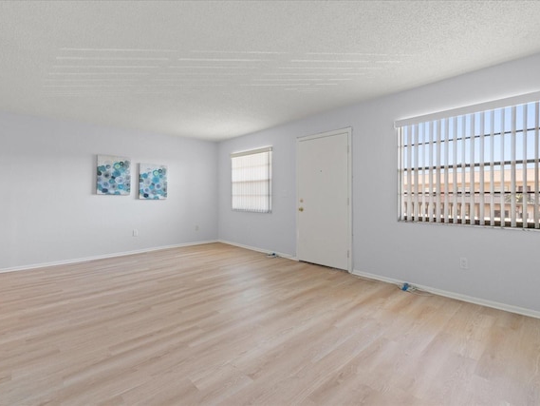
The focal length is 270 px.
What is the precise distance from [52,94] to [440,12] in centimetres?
443

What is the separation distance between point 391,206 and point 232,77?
2649 millimetres

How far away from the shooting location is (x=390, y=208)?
3799 millimetres

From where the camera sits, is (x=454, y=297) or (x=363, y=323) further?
(x=454, y=297)

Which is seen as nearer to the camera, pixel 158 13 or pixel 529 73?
pixel 158 13

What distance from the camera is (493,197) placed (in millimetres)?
3044

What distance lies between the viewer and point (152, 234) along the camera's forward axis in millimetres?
5802

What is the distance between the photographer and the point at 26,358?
6.24ft

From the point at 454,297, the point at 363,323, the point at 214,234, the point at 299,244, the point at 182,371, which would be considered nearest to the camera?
the point at 182,371

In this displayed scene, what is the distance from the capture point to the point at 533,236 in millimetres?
2789

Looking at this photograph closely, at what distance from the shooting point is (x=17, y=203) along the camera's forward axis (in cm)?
432

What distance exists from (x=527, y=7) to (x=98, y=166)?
19.7 ft

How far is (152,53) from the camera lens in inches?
102

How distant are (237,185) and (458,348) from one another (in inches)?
197

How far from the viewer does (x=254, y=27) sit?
2245 mm

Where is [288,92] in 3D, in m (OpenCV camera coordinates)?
(0.24, -1.46, 3.64)

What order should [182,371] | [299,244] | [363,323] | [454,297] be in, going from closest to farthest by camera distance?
[182,371] → [363,323] → [454,297] → [299,244]

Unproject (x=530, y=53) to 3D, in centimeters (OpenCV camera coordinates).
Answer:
(254, -146, 277)

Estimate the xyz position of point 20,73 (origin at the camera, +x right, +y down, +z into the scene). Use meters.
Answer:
(-2.77, -1.43, 2.94)

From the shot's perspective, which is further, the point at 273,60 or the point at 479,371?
the point at 273,60

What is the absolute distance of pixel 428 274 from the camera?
3.43 meters

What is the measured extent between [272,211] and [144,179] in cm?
275

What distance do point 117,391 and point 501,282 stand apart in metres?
3.59
